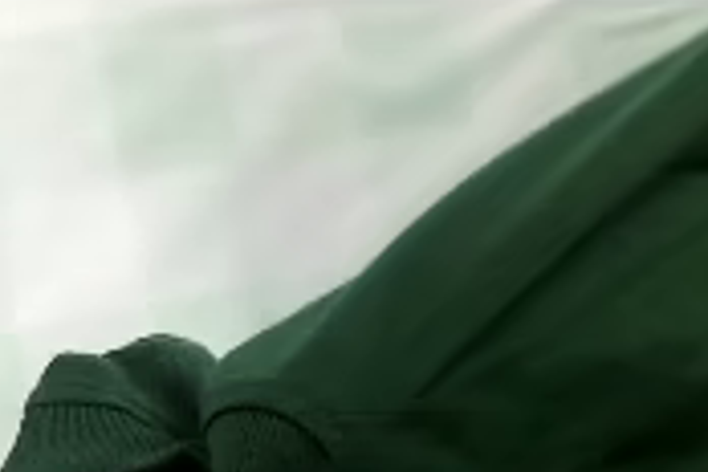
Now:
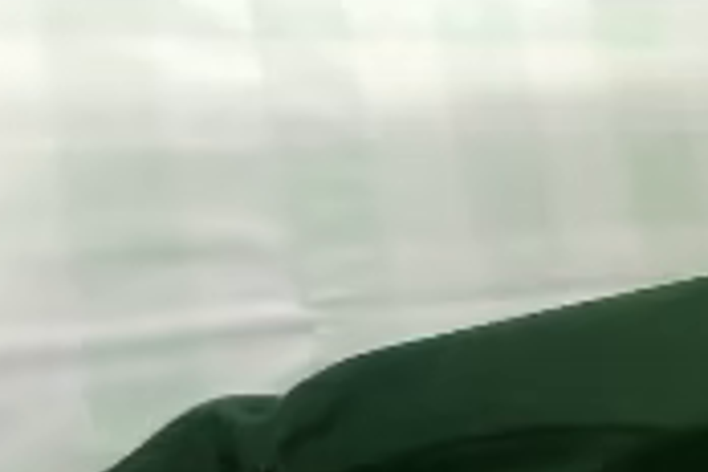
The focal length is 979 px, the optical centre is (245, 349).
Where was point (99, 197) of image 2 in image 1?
out of view
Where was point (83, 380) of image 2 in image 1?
[336, 19]
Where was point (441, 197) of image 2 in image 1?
out of view
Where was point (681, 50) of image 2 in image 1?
out of view
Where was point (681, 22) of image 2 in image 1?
out of view
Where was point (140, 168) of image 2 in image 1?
out of view
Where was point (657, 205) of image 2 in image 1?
out of view
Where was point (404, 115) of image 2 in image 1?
out of view
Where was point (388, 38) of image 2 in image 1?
out of view
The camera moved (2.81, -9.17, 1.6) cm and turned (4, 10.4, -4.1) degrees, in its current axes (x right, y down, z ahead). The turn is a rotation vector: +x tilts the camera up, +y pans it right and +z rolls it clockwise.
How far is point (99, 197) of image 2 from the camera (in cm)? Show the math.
In image 1: out of view, so can't triangulate
Estimated depth ≈ 31.3 cm
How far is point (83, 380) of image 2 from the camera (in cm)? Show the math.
In image 1: (336, 19)
Lens distortion: small
Without the rotation = (336, 19) rotated by (-4, -10.4, 4.1) degrees = (178, 95)
Disparity in y = 95 - 380 = -285 px
Pixels from centre = 95 - 349 = -254 px
Depth = (focal length × move down - pixels from centre × move ahead) / disparity = (979 × (-9.17) - (-254) × 1.6) / (-285) = (-8977.43 - (-406.4)) / (-285) = -8571.03 / (-285) = 30.1 cm
